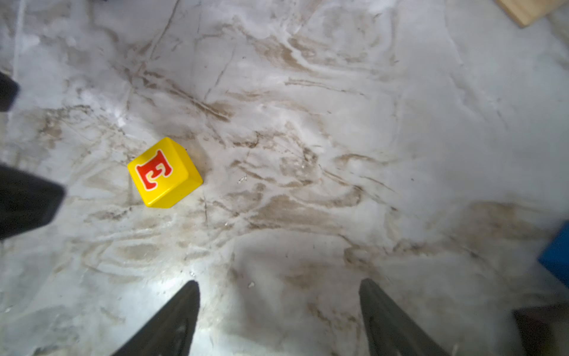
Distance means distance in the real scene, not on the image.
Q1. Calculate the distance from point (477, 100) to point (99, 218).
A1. I'd say 10.2 in.

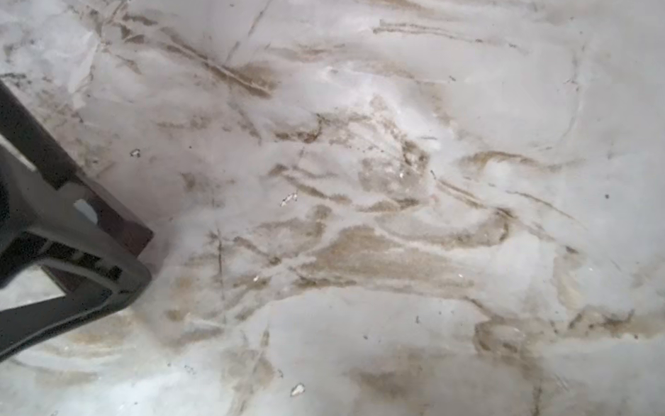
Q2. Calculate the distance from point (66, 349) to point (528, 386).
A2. I'd say 6.0 in.

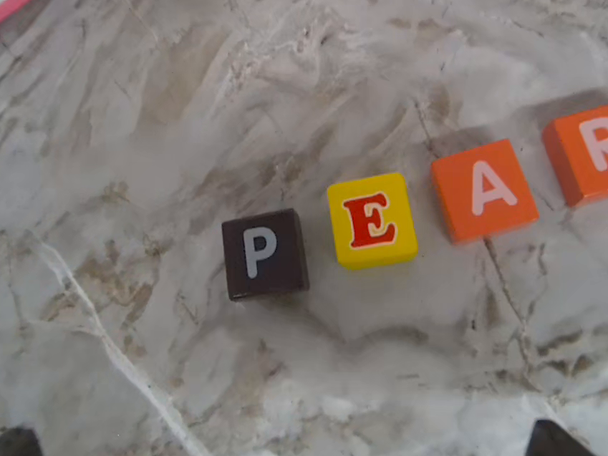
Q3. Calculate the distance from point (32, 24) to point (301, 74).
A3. I'd say 5.9 in.

